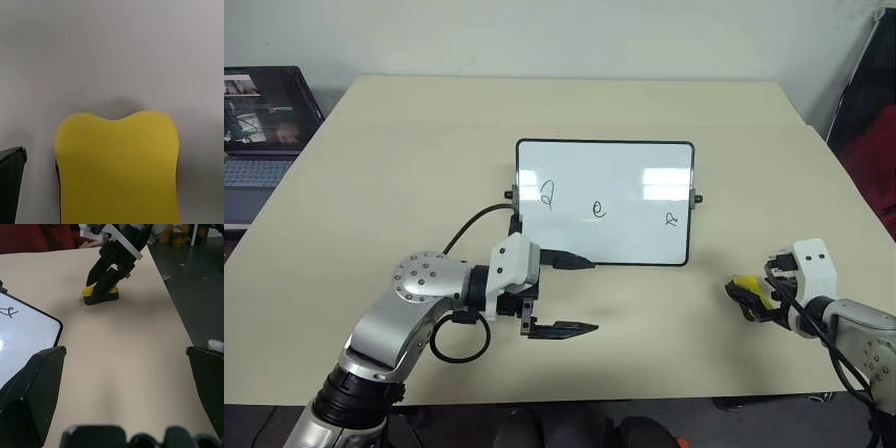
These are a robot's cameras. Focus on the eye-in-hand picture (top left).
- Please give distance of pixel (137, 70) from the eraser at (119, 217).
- Close to 5.0 cm.
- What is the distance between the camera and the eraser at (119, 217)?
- Its depth is about 9.0 cm.
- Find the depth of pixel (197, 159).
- Roughly 11.3 cm from the viewpoint.
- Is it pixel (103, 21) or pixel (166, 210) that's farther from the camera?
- Pixel (103, 21) is further away.
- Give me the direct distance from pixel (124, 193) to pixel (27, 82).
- Best guess: 4.9 cm.
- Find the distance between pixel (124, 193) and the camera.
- Estimated at 9.2 cm.
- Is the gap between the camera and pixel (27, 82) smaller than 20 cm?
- yes
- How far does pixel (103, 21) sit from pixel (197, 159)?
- Roughly 5.5 cm.
